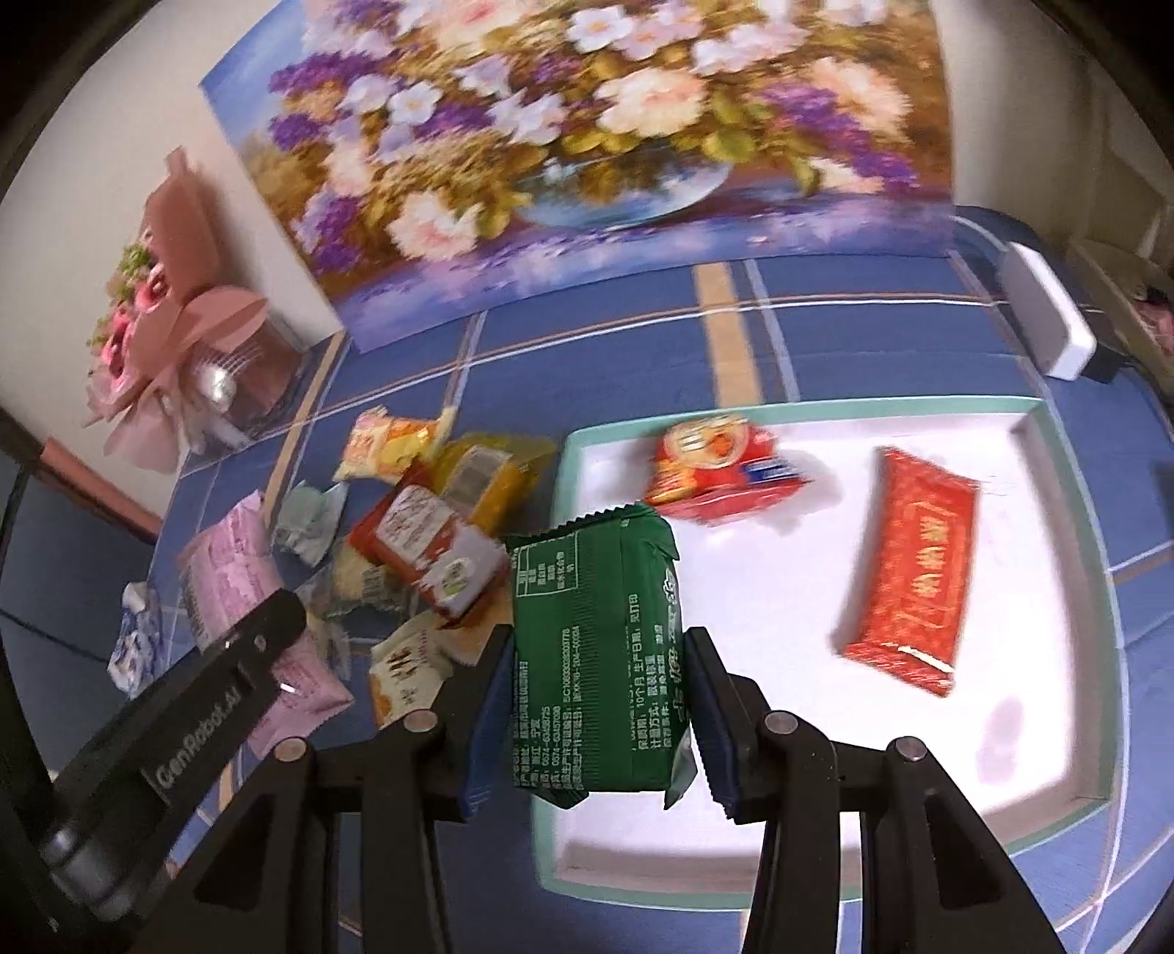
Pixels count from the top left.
If you index the photo as a matrix with rows counted from the top, does the flower painting near (446,160) sit in an earlier row than the green snack packet near (601,717)?
A) yes
B) no
Answer: A)
If you moved straight from the lens to each object at the same pace, which trip, to the green snack packet near (601,717) or the flower painting near (446,160), would be quicker?
A) the green snack packet
B) the flower painting
Answer: A)
